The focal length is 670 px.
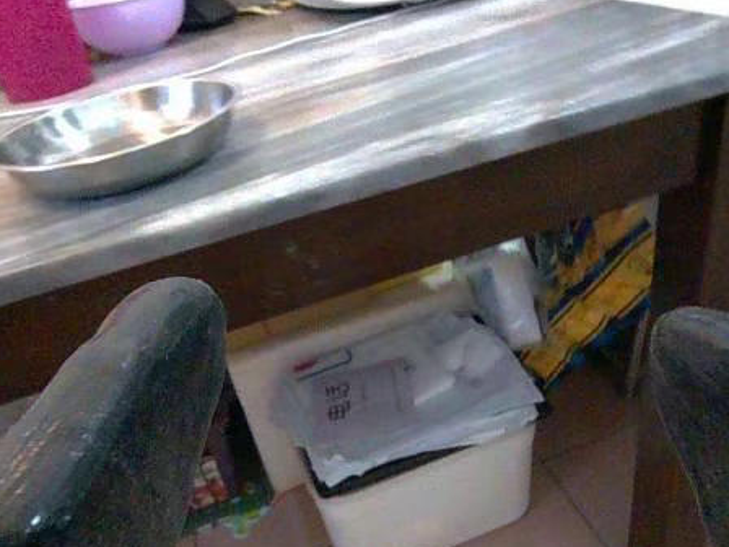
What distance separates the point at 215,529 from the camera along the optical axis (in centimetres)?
106.9

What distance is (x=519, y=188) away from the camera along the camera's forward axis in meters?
0.415

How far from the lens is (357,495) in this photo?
816 mm

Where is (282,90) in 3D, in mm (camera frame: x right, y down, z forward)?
(-64, -144, 523)

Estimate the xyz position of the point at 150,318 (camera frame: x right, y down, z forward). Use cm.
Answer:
(-2.6, 0.6, 8.3)

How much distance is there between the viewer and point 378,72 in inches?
20.58

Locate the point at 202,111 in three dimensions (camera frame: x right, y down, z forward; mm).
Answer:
(-109, -109, 450)

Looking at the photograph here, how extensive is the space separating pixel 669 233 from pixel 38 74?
594 mm

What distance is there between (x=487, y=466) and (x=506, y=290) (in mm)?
254

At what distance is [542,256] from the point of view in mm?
996

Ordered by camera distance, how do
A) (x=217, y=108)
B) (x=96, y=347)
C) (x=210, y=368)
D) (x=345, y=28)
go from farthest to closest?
(x=345, y=28) → (x=217, y=108) → (x=210, y=368) → (x=96, y=347)

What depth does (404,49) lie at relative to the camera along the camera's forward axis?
577 millimetres

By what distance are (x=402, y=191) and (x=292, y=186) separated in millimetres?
70

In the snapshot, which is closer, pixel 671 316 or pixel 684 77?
pixel 671 316

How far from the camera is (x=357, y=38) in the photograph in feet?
2.121

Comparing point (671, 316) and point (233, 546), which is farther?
point (233, 546)

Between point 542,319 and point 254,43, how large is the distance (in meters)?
0.569

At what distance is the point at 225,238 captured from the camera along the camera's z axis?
35.8 cm

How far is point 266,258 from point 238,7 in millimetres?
623

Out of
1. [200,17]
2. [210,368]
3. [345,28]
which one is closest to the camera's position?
[210,368]

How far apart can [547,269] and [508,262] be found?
0.065 metres

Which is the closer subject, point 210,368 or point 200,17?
point 210,368

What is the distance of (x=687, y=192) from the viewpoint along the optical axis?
50.7 cm
